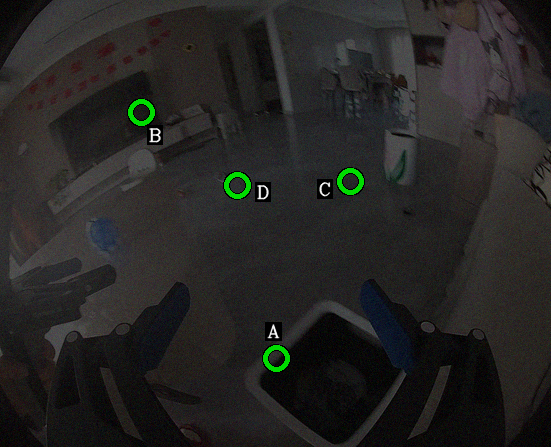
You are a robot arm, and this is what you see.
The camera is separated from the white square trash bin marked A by eleven inches.
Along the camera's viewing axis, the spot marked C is forty-eight inches out.
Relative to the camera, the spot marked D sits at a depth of fifty-six inches.
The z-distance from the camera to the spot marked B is eighty-one inches.
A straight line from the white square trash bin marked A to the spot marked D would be fifty inches long.
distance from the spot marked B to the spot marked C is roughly one hundred five inches
